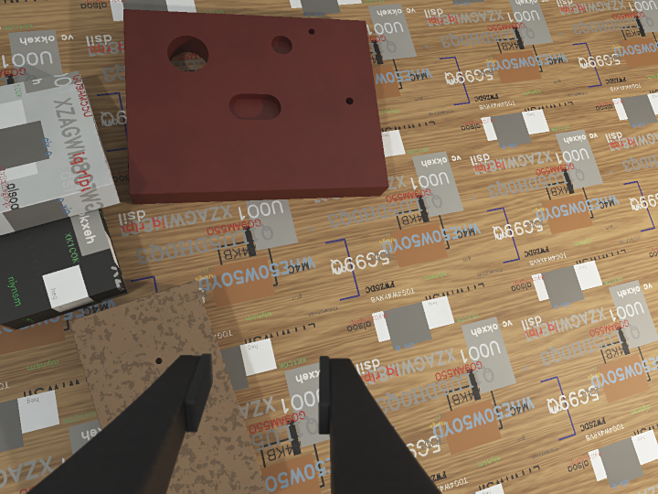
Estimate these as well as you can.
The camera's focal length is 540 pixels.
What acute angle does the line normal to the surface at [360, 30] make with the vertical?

0°

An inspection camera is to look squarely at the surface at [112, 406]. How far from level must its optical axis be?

90°

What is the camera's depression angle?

71°

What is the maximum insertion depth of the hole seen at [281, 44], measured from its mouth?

0.7cm

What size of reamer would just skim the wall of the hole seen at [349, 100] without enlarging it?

0.7cm

